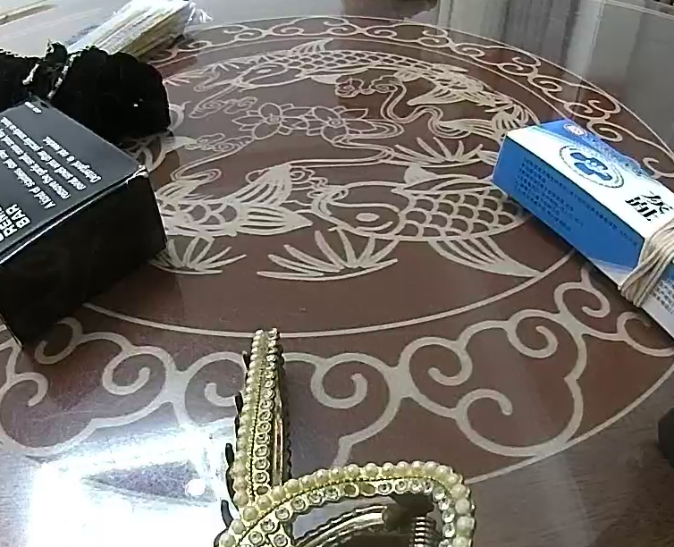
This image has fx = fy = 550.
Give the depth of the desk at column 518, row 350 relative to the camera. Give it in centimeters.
13.7

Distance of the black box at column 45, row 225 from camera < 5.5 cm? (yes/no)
no

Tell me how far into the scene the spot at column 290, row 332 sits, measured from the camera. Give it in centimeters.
14.0

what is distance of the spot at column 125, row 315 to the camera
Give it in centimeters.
14.4

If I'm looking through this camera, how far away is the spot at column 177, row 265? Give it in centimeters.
15.8

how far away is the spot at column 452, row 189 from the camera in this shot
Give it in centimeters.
18.8

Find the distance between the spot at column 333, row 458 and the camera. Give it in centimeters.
11.3

